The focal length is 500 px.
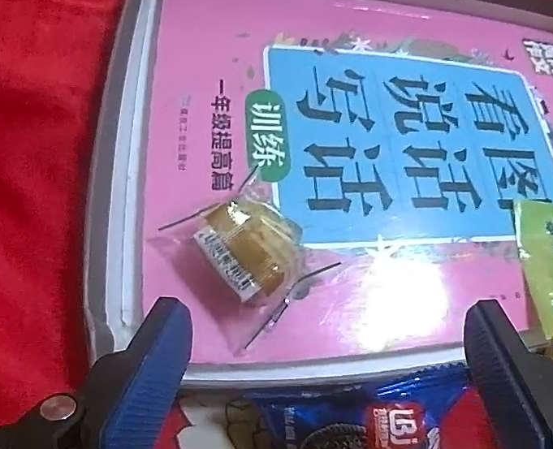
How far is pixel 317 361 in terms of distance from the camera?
0.193 m

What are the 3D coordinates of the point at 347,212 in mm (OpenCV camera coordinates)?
(32, -5, 223)

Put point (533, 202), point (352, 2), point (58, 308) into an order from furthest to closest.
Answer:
point (352, 2) > point (533, 202) > point (58, 308)

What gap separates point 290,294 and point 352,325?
29mm

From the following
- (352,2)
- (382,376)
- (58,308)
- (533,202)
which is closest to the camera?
(382,376)

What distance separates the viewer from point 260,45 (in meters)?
0.254

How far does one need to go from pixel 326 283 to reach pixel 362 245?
2.5cm

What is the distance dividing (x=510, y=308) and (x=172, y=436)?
0.518ft

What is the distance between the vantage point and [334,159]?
233 mm

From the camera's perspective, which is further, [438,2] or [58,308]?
[438,2]

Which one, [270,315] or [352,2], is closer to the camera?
[270,315]

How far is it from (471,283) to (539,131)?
0.385 ft

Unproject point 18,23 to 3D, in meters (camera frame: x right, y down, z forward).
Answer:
(-0.137, -0.099, 0.220)

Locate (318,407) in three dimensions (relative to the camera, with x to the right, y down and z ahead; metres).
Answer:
(0.012, 0.058, 0.152)

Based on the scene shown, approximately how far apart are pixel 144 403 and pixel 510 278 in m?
0.191

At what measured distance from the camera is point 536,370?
0.081 metres

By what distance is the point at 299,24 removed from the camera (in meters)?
0.265

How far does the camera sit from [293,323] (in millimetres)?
198

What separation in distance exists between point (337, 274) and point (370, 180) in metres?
0.050

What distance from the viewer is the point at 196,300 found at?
0.637 feet

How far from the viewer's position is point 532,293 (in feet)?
0.712

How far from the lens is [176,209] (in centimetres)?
20.8
